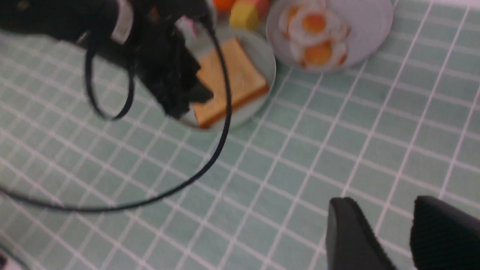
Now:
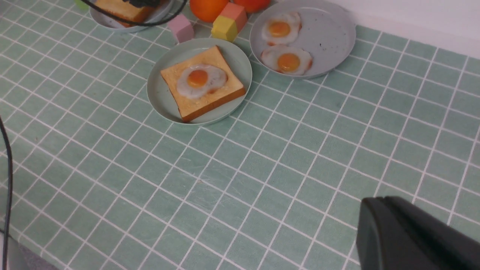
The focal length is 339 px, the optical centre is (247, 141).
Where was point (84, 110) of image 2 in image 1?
[100, 120]
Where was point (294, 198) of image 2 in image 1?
hidden
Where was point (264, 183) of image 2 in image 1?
[296, 198]
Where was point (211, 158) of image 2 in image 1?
[233, 169]
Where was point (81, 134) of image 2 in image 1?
[96, 148]
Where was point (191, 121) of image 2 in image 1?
[209, 126]
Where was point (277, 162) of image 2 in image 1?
[310, 171]
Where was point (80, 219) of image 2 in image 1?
[94, 247]
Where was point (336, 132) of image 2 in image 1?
[382, 131]
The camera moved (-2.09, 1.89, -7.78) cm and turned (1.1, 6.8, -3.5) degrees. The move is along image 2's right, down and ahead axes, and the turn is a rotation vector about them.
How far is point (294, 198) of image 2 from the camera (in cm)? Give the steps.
Match in image 1: hidden, so can't triangulate
Depth by eye ≈ 49.4 cm
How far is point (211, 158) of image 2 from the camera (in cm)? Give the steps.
Match in image 1: (233, 169)
Lens distortion: small
Corrected for the turn = (233, 169) rotated by (-1.1, -6.8, 3.5) degrees = (190, 174)
Parallax in x = 190 - 211 = -21 px
Pixels from centre = 190 - 247 = -57 px
Depth = (focal length * move right - pixels from centre * move ahead) / parallax = (339 * (-2.09) - (-57) * (-7.78)) / (-21) = (-708.51 - 443.46) / (-21) = -1151.97 / (-21) = 54.9 cm
